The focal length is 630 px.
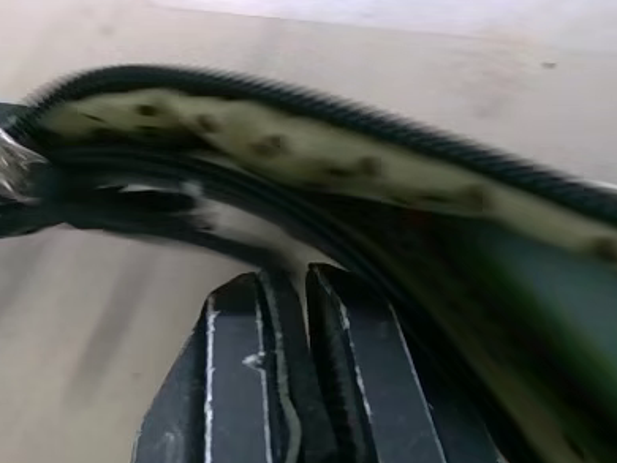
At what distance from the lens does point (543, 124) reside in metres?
0.184

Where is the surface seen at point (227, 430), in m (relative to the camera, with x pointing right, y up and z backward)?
(-0.008, -0.020, -0.061)

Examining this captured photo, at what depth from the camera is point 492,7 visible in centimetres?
20.5

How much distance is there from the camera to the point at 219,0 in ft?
0.833

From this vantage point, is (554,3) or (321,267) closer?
(321,267)

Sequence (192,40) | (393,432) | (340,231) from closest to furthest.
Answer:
(393,432) → (340,231) → (192,40)

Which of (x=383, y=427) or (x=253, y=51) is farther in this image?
(x=253, y=51)

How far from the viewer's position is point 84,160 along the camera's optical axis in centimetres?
9.8

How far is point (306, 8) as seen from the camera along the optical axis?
23.3cm

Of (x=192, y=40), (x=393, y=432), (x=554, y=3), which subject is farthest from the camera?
(x=192, y=40)

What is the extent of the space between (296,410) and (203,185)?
0.040m

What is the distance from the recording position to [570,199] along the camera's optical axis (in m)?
0.069

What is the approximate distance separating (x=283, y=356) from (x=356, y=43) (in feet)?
0.545

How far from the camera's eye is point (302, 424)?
65 millimetres

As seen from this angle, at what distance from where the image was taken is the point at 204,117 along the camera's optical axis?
0.271 feet

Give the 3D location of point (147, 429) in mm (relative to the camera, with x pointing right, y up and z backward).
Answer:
(-17, -20, -63)

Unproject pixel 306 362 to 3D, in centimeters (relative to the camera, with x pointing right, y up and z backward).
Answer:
(0.0, -1.5, -7.3)

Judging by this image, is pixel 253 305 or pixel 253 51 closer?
pixel 253 305

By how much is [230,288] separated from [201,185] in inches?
0.66

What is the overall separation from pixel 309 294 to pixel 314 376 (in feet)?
0.069

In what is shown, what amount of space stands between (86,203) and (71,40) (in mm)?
203

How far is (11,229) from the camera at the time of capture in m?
0.141
